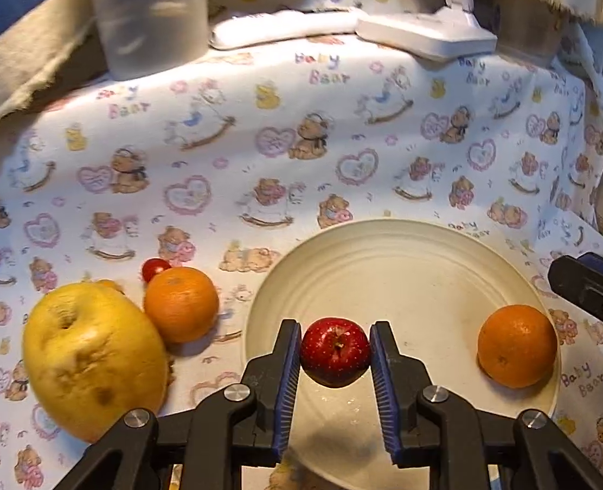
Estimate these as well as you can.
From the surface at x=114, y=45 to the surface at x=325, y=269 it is 21.7 centimeters.
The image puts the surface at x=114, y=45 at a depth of 16.7 centimeters.
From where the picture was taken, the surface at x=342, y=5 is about 25.9 centimeters away.
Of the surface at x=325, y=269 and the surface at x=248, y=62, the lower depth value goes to the surface at x=248, y=62.
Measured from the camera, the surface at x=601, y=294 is 9.2 centimeters away.
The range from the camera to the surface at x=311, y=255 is 23.1 centimeters.
